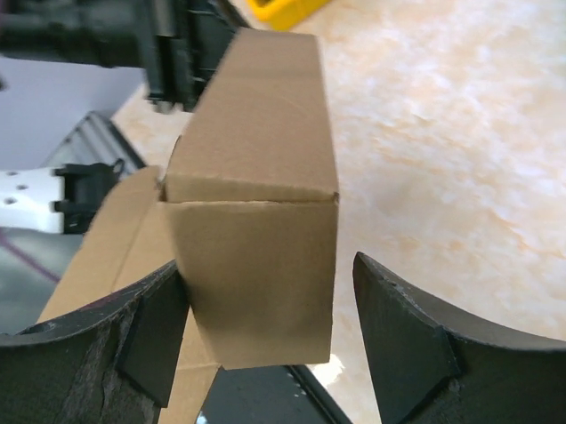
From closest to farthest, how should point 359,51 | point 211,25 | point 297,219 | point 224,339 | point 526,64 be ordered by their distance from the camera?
point 297,219
point 224,339
point 211,25
point 526,64
point 359,51

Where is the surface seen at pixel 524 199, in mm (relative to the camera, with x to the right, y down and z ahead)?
(250, -13, 358)

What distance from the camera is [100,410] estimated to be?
0.071 m

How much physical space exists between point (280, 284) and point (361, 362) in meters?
0.301

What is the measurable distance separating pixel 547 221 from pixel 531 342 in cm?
35.7

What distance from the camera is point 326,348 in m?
0.140

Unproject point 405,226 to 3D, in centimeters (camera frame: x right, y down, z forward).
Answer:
(13.9, 1.6, 39.5)

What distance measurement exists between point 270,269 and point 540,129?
0.399 meters

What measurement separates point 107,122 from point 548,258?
0.708 meters

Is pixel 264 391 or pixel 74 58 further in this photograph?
pixel 264 391

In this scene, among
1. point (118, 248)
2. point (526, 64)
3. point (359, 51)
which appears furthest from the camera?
point (359, 51)

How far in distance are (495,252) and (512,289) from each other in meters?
0.038

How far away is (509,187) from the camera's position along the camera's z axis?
367 millimetres

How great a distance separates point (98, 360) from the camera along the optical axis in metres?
0.070

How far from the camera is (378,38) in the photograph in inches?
19.08

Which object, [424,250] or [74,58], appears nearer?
[74,58]

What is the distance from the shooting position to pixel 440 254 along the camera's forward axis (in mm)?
373

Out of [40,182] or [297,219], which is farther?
[40,182]

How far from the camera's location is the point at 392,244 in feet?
1.295

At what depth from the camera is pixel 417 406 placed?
0.083m

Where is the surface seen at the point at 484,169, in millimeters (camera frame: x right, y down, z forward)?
(222, -47, 382)

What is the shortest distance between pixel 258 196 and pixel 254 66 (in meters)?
0.091

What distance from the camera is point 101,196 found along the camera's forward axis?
0.411 metres
